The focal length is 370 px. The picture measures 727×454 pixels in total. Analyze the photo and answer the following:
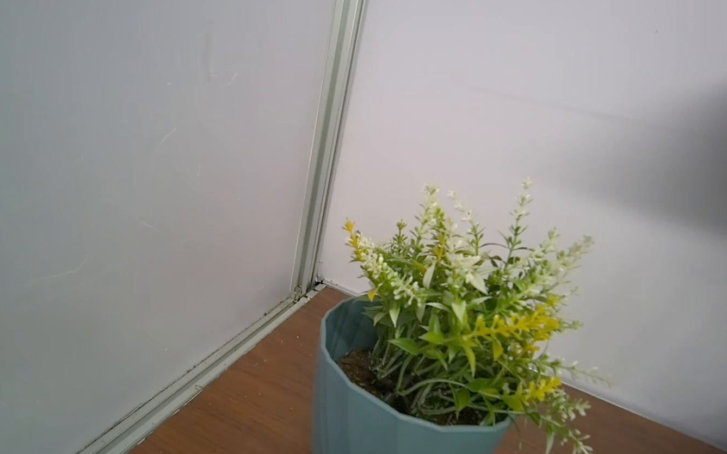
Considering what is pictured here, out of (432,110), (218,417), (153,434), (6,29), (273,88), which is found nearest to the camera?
(6,29)

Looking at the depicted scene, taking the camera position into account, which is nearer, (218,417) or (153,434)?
(153,434)

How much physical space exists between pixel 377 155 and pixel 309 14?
178 millimetres

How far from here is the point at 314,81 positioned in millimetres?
479

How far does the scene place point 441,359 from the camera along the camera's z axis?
0.189 metres

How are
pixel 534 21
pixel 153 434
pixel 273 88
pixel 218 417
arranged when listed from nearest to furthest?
1. pixel 153 434
2. pixel 218 417
3. pixel 273 88
4. pixel 534 21

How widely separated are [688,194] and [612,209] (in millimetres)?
63

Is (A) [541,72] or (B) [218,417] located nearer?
(B) [218,417]

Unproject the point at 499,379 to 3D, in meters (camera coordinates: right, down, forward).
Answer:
(0.071, 0.076, 0.194)

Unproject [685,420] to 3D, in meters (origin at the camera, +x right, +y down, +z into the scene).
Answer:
(0.376, 0.214, 0.447)

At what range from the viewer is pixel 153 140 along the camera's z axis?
10.86 inches

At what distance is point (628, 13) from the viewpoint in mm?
409

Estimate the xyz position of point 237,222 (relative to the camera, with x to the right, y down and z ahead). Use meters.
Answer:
(-0.144, -0.003, 0.405)

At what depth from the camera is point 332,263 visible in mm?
583

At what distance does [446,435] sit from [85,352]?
0.267 meters

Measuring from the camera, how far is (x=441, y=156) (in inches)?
19.52

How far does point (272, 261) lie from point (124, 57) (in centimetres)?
29.9

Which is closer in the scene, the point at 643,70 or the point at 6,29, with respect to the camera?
the point at 6,29

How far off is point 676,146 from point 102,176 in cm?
52.1

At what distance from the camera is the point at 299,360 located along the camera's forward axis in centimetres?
38.5

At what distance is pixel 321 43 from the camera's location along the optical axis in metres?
0.472

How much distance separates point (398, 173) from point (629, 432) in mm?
387

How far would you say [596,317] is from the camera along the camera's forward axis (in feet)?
1.520
